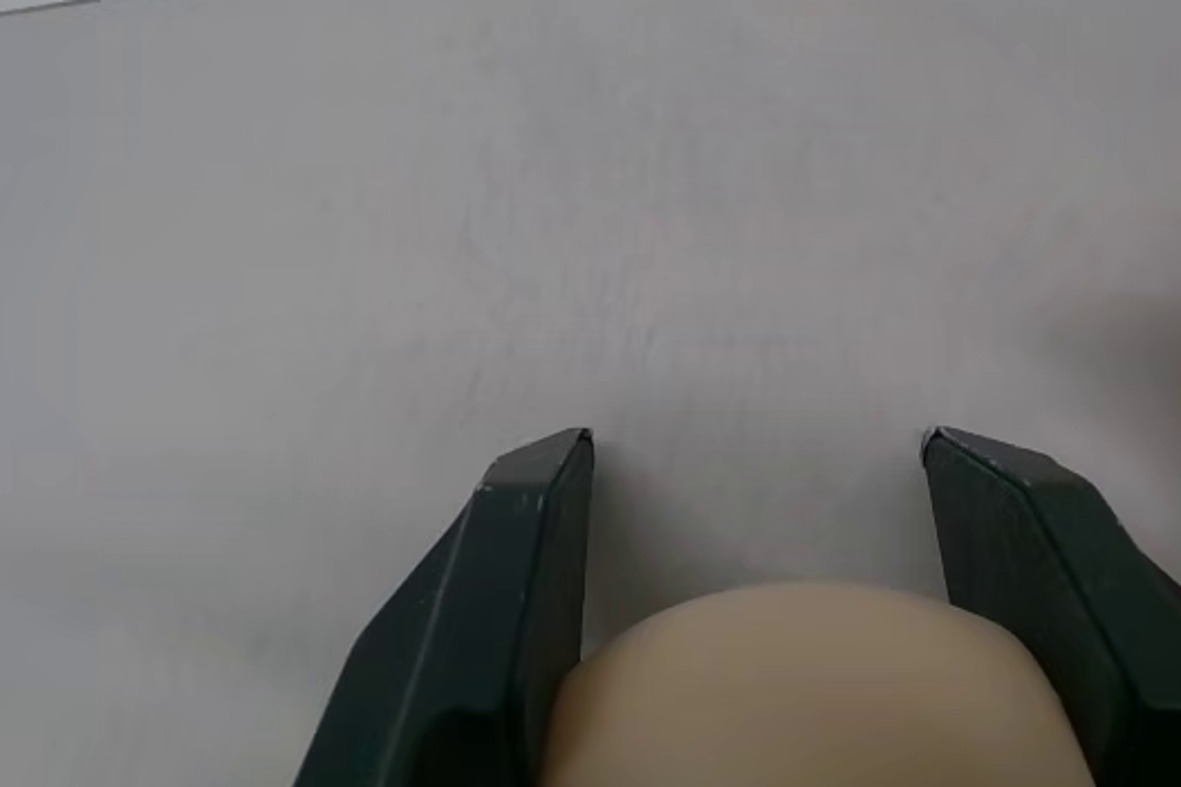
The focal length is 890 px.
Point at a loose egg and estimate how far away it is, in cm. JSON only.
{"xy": [807, 745], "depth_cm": 6.3}
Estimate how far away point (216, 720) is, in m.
0.091
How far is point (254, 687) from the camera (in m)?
0.093
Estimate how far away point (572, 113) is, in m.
0.134
